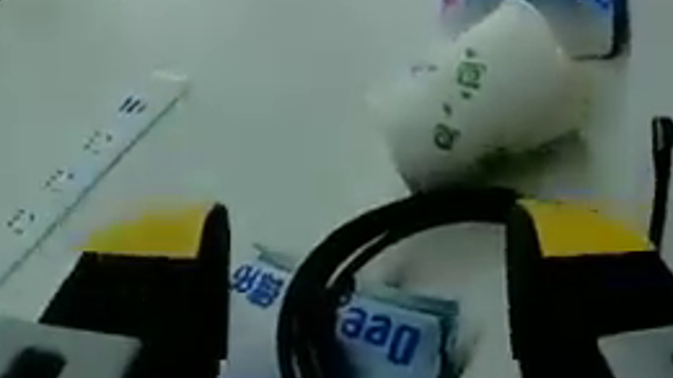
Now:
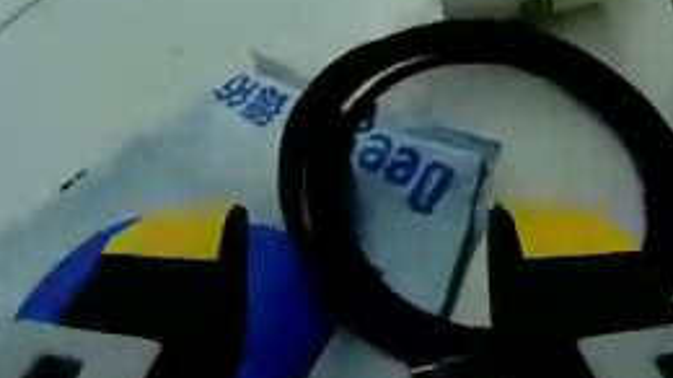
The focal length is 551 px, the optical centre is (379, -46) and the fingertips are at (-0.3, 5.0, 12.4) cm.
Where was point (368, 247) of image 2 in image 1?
out of view
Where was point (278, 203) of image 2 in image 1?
[280, 372]
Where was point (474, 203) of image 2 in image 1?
[443, 353]
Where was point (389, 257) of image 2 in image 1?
out of view
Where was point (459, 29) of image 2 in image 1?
[423, 198]
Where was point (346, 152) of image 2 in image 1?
[331, 324]
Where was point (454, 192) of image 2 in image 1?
[423, 348]
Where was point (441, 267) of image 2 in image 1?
out of view
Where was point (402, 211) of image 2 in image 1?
[382, 365]
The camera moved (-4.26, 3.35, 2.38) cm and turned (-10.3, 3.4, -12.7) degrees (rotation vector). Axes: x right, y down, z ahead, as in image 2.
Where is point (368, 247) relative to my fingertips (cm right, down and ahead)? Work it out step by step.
In image 1: out of view, so can't triangulate
Depth by eye: about 13.8 cm
Right of the camera: about -0.3 cm
Down from the camera: about 8.2 cm
From the fingertips = (right, down, depth) - fingertips = (-0.3, 8.2, 13.8) - (-0.3, 5.0, 12.4) = (0.0, 3.2, 1.4) cm
If I closed now, would that point be between the fingertips? no
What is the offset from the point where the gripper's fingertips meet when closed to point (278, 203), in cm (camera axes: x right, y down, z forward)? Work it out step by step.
In image 1: (280, 372)
Lens distortion: too large to triangulate
Depth by eye: about 14.5 cm
Right of the camera: about -2.9 cm
Down from the camera: about 7.2 cm
From the fingertips = (right, down, depth) - fingertips = (-2.9, 7.2, 14.5) - (-0.3, 5.0, 12.4) = (-2.6, 2.2, 2.1) cm
If I closed now, would that point be between the fingertips? no
